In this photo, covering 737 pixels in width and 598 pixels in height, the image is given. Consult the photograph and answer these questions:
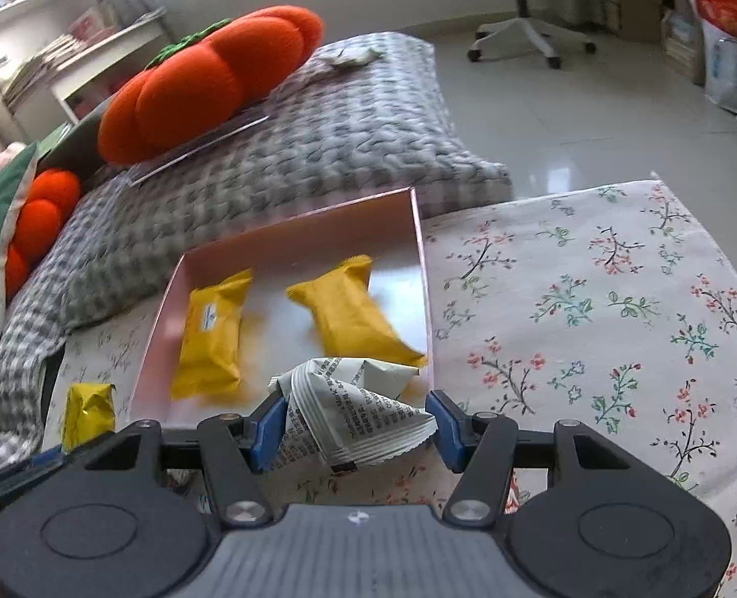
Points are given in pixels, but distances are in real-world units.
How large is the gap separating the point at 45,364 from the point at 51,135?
0.665 metres

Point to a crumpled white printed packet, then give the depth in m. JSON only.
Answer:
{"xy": [355, 410], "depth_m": 0.120}

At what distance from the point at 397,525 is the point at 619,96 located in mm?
1433

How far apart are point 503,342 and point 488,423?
0.557 ft

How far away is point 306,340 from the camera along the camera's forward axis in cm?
30.1

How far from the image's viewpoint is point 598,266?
0.260 m

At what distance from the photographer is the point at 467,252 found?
30.6 centimetres

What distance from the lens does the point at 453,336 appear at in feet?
0.867

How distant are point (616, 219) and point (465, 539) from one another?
0.330 metres

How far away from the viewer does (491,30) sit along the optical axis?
1311mm

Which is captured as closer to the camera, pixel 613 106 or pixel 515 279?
pixel 515 279

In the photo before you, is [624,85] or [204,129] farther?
[624,85]

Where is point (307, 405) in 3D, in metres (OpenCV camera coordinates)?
(-0.020, 0.035, 0.120)

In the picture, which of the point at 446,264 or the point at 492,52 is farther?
the point at 492,52

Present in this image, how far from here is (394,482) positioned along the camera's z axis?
21.4 centimetres

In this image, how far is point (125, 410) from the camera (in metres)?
0.316

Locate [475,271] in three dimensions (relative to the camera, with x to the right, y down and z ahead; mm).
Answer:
(84, -22, 292)

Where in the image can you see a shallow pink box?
[416,249]

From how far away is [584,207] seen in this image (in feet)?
0.980
